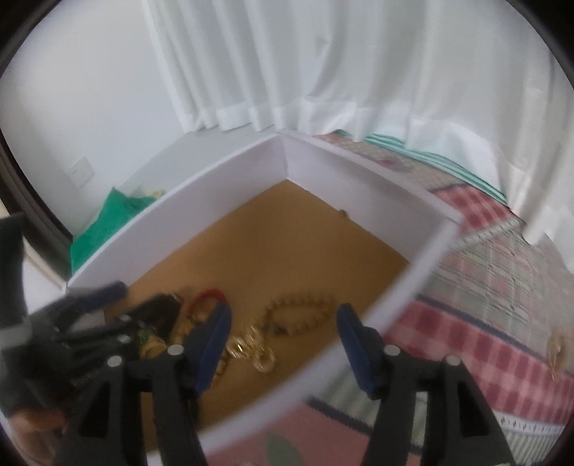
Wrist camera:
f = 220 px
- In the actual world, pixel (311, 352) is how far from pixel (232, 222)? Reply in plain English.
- 0.234 meters
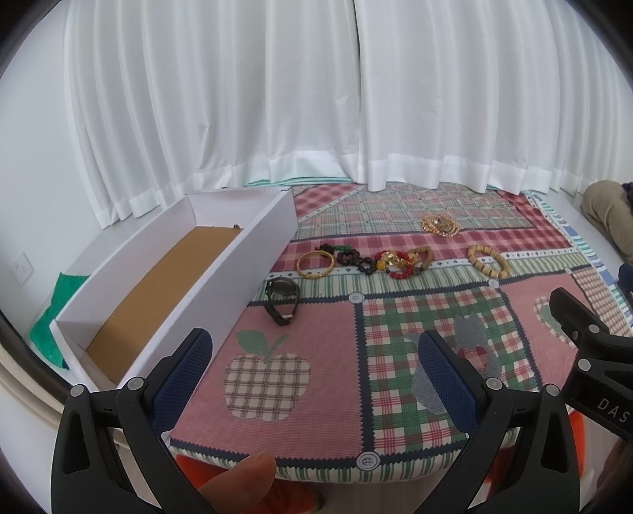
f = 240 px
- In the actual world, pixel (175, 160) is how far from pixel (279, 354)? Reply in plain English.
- 0.710 meters
